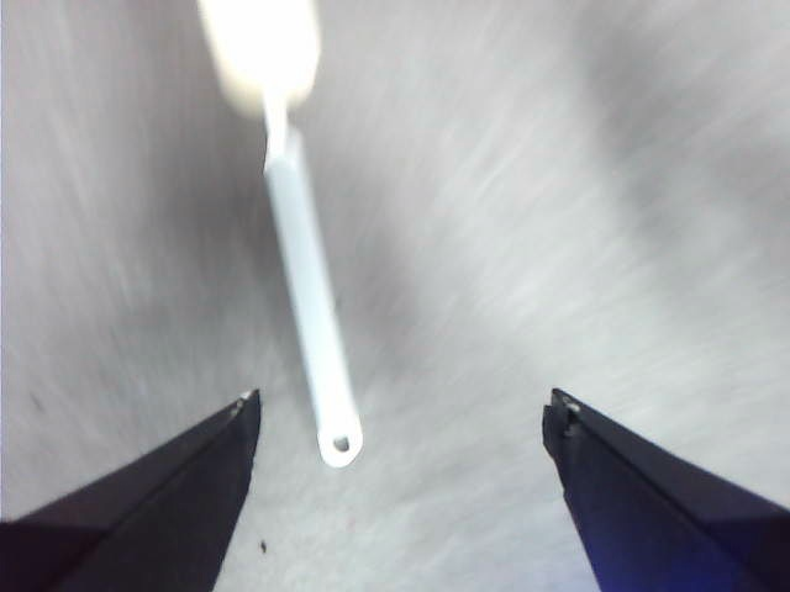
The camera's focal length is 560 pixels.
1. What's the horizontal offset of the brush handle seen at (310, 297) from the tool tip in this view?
left 48 mm
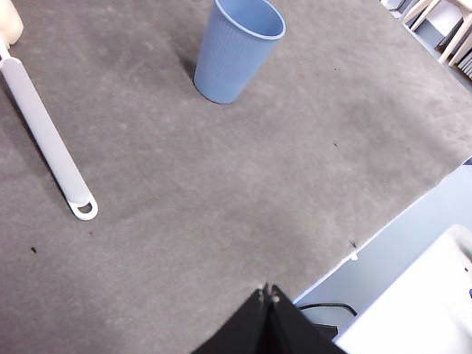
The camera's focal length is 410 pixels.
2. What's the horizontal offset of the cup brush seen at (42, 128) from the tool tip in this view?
left 189 mm
